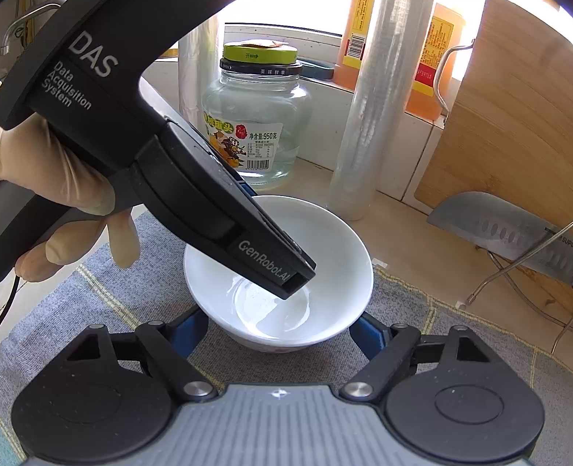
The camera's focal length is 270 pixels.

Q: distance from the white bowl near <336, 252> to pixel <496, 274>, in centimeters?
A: 17.4 centimeters
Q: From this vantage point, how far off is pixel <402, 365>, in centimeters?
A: 6.8 centimeters
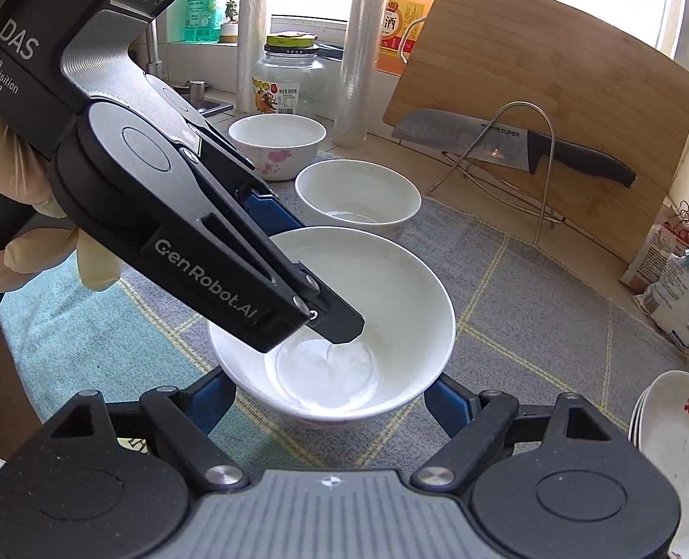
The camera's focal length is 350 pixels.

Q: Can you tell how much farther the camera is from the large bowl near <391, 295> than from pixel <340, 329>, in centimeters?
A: 3.3 centimeters
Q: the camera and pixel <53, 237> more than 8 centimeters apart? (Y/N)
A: Y
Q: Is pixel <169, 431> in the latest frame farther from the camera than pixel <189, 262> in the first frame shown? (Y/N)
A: N
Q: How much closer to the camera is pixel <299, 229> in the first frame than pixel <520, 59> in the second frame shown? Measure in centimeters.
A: 13.3 centimeters
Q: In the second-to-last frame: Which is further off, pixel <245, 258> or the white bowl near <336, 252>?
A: the white bowl near <336, 252>
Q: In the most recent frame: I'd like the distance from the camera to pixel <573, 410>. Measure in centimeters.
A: 7.6 centimeters
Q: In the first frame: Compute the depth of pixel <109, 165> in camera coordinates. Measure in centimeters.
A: 6.7 centimeters
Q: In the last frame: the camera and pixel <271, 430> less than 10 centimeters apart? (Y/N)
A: N
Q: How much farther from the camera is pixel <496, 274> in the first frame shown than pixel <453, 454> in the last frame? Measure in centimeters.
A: 13.8 centimeters
